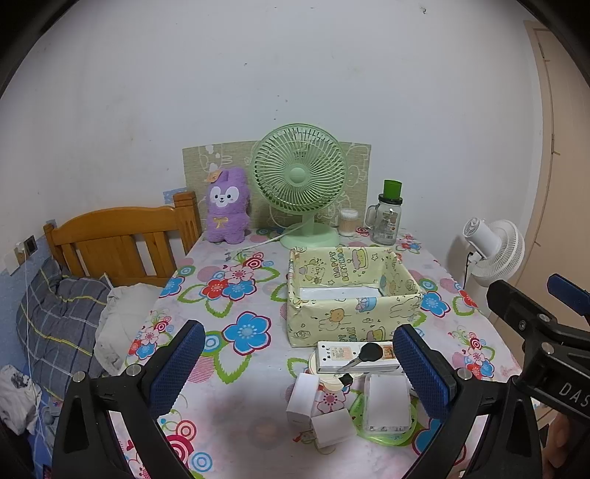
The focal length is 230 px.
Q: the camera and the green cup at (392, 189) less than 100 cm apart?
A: yes
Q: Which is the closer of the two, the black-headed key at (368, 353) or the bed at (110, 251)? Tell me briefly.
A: The black-headed key is closer to the camera.
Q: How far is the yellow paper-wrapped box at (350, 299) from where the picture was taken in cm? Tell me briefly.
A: About 28.6 cm.
